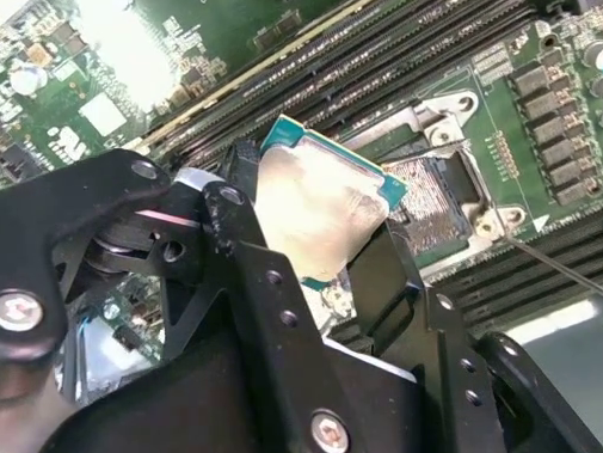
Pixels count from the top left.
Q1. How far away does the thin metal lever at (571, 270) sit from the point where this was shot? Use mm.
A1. 213 mm

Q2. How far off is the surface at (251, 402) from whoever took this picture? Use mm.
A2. 68 mm

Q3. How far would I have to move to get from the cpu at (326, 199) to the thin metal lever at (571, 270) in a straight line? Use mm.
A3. 132 mm

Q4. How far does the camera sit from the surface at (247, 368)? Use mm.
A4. 72 mm

